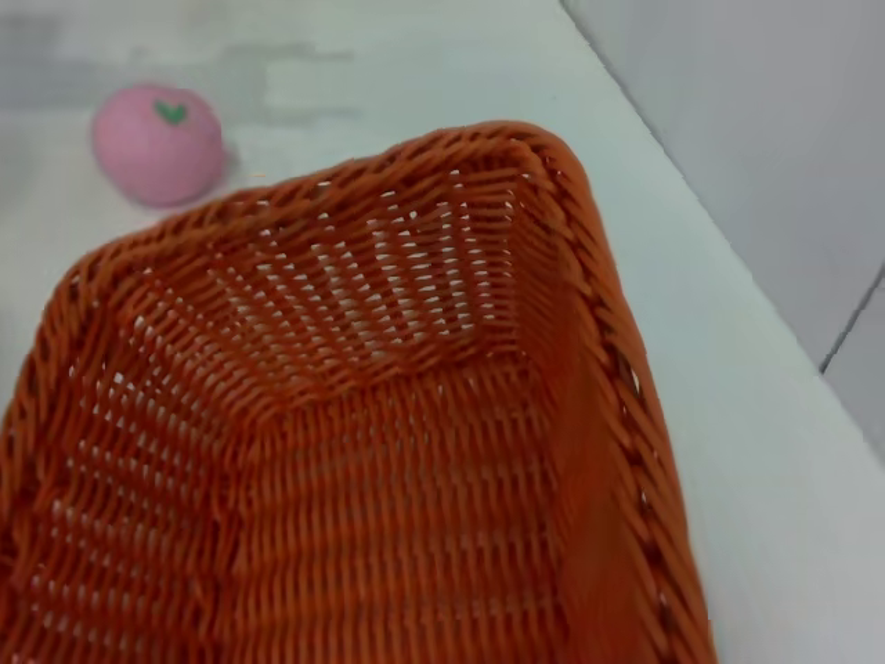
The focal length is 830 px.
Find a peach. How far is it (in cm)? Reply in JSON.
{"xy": [159, 143], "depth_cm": 44.3}
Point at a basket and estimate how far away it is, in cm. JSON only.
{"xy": [389, 458], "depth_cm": 37.6}
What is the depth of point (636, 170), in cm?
51.9
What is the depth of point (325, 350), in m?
0.385
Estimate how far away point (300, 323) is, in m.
0.371
